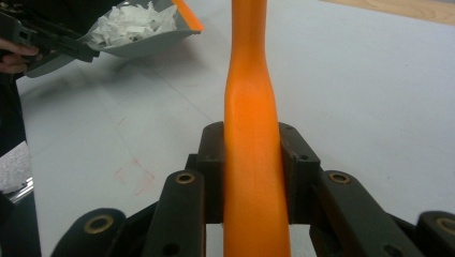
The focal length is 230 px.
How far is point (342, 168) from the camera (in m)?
0.200
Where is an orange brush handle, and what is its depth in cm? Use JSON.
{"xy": [257, 227], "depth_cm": 7.4}
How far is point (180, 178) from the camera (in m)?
0.072
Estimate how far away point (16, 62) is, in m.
0.319
